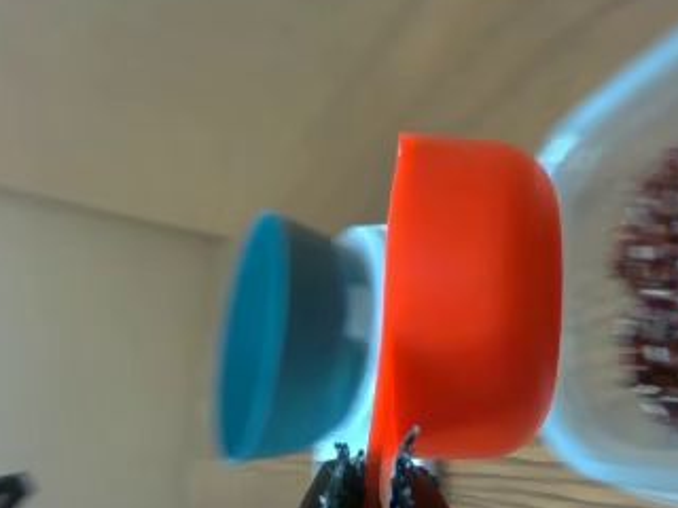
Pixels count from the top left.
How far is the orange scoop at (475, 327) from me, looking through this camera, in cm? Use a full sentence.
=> The orange scoop at (475, 327) is at a depth of 10.2 cm.
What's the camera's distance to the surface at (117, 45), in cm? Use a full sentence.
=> The range from the camera to the surface at (117, 45) is 70.3 cm.
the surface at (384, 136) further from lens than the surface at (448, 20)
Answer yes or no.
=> yes
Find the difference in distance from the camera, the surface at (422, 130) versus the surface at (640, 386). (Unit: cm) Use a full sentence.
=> The distance from the camera to the surface at (422, 130) exceeds that to the surface at (640, 386) by 29.7 cm.
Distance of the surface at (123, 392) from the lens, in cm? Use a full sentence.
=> Looking through the camera, the surface at (123, 392) is about 118.0 cm away.
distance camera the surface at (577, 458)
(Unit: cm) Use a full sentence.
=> The surface at (577, 458) appears at a camera distance of 18.9 cm.
